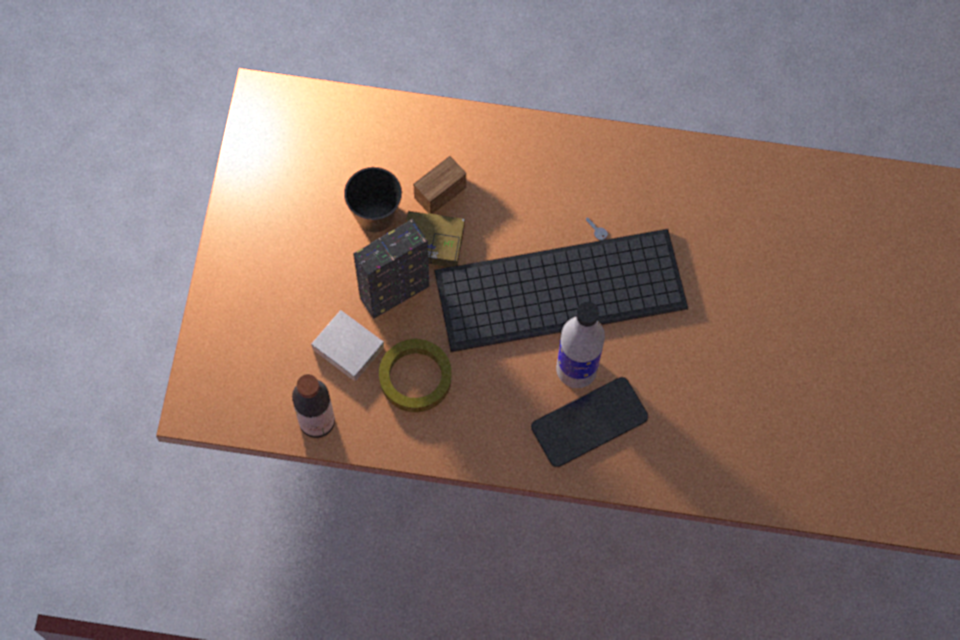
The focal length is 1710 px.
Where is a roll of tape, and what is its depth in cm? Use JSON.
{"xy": [415, 349], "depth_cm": 248.7}
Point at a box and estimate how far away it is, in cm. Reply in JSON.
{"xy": [440, 236], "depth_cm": 254.0}
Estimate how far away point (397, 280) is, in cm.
244.3
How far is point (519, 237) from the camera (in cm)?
257.2
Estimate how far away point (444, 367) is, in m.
2.471
